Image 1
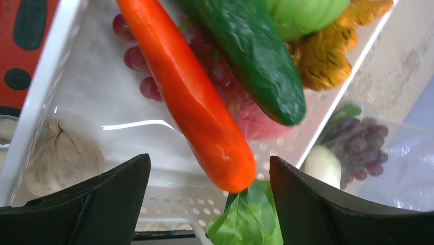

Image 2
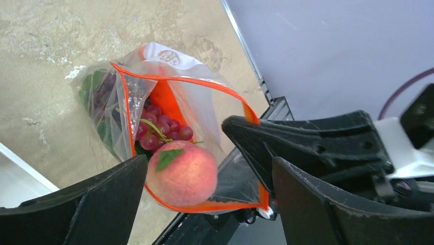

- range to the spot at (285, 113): 25.7 in.
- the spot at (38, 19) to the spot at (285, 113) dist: 22.7 in.
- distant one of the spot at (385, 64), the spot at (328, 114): The spot at (328, 114).
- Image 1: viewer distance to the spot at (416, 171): 10.6 in.
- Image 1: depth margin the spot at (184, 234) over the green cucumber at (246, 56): 6.9 in.
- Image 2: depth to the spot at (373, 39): 17.1 in.
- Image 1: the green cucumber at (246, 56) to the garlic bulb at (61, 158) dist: 5.6 in.
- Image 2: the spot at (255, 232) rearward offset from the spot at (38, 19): 9.7 in.
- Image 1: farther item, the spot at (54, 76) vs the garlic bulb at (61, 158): The garlic bulb at (61, 158).
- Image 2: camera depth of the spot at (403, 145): 6.7 in.
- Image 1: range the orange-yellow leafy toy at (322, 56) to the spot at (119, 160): 7.5 in.
